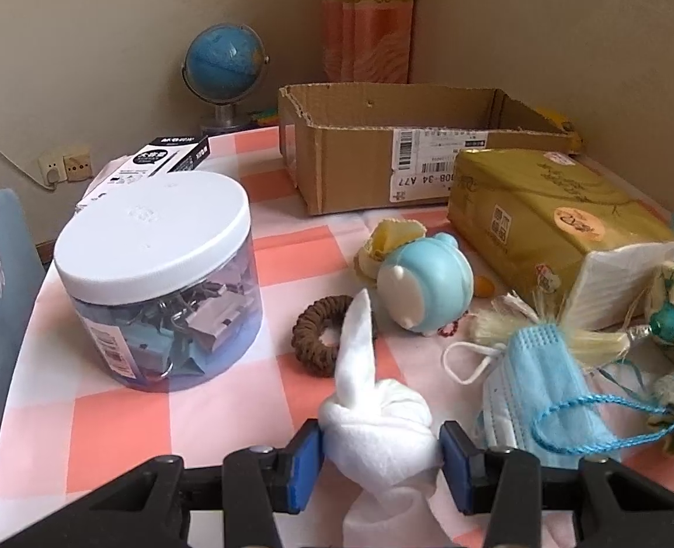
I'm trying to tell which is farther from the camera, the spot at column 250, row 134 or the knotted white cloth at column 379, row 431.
the spot at column 250, row 134
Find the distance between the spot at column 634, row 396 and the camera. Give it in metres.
about 0.180 m
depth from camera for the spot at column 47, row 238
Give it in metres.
about 1.221 m
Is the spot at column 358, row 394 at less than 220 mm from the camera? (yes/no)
yes
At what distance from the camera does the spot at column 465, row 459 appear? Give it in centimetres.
about 10.3 cm
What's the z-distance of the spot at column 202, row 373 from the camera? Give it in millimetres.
about 198 mm
